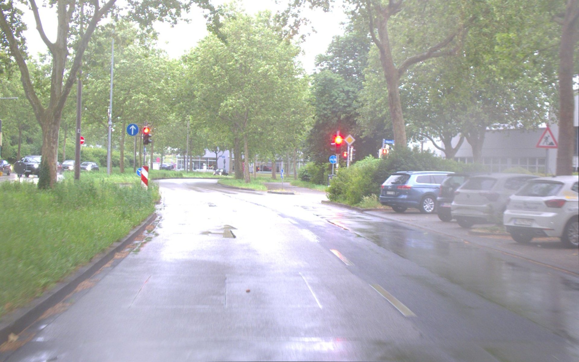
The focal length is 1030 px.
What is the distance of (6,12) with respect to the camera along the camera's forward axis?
127 feet

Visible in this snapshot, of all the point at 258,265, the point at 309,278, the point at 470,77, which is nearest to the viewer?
the point at 309,278

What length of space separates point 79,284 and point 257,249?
6.07 metres

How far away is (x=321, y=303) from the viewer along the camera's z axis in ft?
35.9

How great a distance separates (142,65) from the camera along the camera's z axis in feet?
261

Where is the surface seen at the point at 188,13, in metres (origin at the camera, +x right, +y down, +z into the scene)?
(-4.13, -6.78, 42.91)

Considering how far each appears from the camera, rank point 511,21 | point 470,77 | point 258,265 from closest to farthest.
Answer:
point 258,265
point 511,21
point 470,77

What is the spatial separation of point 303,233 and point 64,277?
1050 centimetres

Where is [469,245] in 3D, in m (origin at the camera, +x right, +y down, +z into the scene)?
(4.72, 1.76, 26.72)

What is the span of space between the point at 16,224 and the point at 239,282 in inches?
204

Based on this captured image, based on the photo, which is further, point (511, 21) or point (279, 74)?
point (279, 74)

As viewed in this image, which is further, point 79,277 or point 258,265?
point 258,265

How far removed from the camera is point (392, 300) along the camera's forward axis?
11406mm

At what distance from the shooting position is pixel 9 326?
8.51m

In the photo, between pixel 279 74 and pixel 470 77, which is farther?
pixel 279 74

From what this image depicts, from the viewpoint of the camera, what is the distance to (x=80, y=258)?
12.9m

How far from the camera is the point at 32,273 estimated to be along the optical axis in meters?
10.4

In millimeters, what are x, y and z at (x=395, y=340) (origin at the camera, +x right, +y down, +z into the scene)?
(900, 1348, 8607)

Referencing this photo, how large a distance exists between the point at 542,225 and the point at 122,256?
8841mm

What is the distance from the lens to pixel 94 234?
15.9 meters

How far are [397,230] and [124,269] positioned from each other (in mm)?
22226

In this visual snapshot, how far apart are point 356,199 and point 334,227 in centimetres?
1550

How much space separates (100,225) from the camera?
18.2 m
